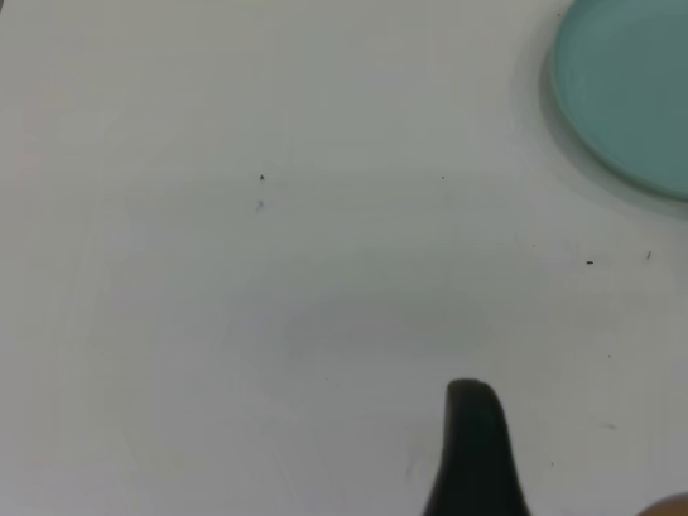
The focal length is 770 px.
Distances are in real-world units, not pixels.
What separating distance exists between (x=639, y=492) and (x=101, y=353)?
1.023 ft

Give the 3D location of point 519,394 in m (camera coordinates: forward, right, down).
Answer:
(0.435, 0.099, 0.077)

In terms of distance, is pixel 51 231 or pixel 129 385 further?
pixel 51 231

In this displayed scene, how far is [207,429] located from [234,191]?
0.16 m

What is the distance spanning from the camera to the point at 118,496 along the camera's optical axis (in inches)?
16.81

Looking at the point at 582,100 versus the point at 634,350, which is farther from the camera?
the point at 582,100

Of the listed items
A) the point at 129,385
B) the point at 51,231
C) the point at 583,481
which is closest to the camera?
the point at 583,481

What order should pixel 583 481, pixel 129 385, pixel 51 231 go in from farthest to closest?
1. pixel 51 231
2. pixel 129 385
3. pixel 583 481

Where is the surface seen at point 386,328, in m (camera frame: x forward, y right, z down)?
(0.459, 0.026, 0.042)

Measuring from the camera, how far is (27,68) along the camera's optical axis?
57.0 centimetres

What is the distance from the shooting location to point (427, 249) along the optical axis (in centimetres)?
48.0

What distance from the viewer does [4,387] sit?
0.46m

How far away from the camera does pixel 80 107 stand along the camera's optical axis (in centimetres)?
55.1

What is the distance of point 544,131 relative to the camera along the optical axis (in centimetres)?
51.2

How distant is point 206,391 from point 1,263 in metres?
0.16

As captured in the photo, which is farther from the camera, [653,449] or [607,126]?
[607,126]

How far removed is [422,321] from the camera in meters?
0.46

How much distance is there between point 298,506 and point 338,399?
0.06 m

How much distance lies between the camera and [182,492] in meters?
0.42

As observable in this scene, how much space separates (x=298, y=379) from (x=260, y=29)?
0.27 meters

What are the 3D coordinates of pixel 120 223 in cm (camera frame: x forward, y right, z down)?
(50.6, -14.5, -2.2)

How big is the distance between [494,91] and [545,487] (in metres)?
0.26

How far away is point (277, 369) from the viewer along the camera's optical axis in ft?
1.49
